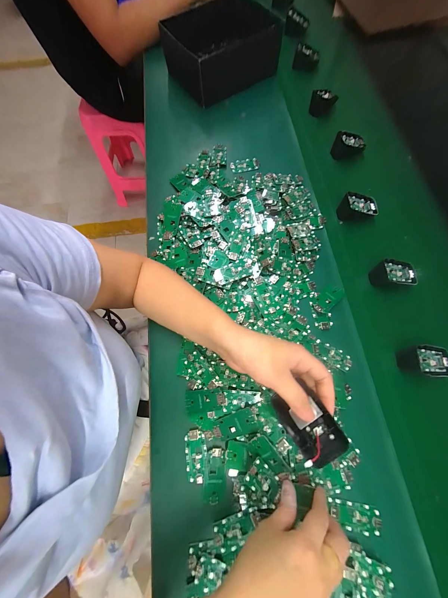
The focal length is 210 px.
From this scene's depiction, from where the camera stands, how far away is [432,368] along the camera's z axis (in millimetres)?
318

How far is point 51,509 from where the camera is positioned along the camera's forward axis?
0.485 ft

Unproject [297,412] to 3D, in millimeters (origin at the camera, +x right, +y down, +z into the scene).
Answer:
(72, 108, 203)

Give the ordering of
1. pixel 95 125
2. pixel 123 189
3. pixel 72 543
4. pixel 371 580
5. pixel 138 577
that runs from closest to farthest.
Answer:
1. pixel 72 543
2. pixel 371 580
3. pixel 138 577
4. pixel 95 125
5. pixel 123 189

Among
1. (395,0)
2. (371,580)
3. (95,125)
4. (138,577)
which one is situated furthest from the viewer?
(95,125)

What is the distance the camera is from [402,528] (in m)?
0.275

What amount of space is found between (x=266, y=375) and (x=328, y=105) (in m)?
0.674

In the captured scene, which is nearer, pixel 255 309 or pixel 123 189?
pixel 255 309

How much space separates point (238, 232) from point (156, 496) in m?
0.412

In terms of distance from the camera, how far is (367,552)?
0.874 feet

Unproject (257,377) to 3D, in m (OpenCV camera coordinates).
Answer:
(0.034, 0.077, 0.209)

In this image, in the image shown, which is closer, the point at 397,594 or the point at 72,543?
the point at 72,543

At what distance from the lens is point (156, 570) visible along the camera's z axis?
0.872 feet

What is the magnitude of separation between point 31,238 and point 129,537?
52.2 centimetres

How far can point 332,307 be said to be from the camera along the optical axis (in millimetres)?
360

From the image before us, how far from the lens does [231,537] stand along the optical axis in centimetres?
26.8

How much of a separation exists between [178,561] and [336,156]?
76.5 cm

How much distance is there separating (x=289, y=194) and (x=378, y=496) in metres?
0.499

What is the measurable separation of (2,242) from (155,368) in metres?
0.246

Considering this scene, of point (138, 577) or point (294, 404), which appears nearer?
point (294, 404)

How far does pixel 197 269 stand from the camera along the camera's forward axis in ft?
1.173

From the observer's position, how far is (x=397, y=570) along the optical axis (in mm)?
264

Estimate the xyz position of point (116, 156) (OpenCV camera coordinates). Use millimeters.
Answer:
(-727, -970, 1426)
